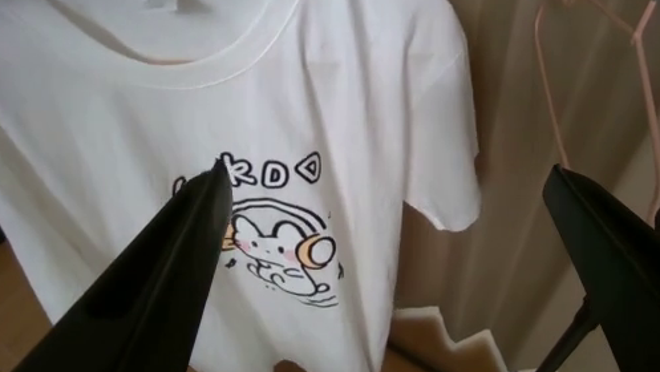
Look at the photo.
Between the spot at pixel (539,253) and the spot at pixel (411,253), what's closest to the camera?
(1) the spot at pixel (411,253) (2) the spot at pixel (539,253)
2
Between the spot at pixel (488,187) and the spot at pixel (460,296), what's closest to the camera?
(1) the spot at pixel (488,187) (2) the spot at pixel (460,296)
1
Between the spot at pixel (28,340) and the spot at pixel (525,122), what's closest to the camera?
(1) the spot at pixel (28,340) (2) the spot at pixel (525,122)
2
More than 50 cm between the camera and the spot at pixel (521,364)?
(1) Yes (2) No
1
